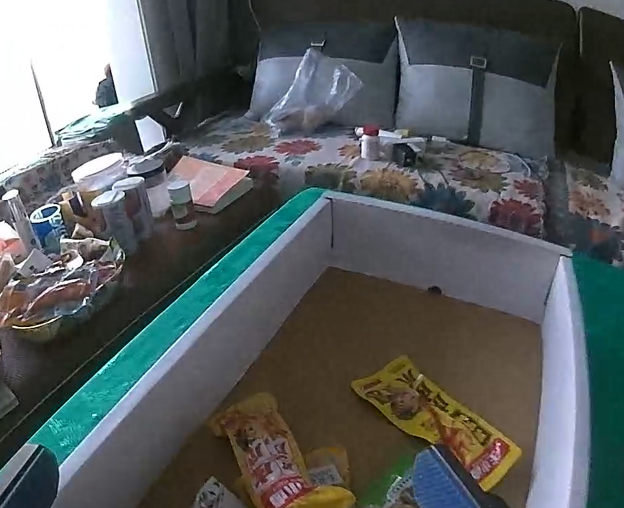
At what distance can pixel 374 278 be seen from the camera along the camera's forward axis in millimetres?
540

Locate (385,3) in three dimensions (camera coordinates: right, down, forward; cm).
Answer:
(31.5, -93.9, 136.3)

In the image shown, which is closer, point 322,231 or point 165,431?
point 165,431

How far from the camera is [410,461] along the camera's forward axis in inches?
12.58

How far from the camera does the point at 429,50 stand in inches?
50.27

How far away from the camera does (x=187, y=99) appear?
1.523 metres

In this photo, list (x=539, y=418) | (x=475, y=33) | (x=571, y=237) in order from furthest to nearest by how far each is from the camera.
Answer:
(x=475, y=33)
(x=571, y=237)
(x=539, y=418)

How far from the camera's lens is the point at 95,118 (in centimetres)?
141.9

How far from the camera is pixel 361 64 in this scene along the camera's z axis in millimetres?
1367

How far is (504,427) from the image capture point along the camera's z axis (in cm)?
34.6

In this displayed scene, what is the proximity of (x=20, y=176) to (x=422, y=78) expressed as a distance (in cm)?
128.1

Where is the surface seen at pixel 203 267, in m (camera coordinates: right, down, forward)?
(-0.208, 0.025, 0.792)

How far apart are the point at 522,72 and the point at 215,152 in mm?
1034

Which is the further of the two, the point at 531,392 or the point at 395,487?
the point at 531,392

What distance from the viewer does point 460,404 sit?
36.9 centimetres

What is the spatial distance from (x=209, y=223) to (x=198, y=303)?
0.364m

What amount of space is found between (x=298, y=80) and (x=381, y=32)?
360 millimetres

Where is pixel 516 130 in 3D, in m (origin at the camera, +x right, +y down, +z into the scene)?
(0.665, -0.411, 1.200)

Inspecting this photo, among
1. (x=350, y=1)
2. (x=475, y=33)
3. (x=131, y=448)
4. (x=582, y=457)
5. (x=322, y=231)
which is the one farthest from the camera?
(x=350, y=1)

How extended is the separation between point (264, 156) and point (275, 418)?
3.176 ft

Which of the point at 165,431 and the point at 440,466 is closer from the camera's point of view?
the point at 440,466

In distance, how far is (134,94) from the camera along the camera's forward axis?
164.5 cm

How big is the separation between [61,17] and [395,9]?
2.125 meters
